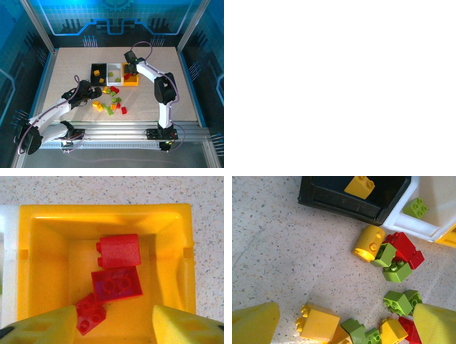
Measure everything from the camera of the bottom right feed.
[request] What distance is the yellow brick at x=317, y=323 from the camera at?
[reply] 6.1 inches.
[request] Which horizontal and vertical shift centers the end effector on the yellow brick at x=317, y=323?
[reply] About 1.2 inches left and 2.4 inches down.
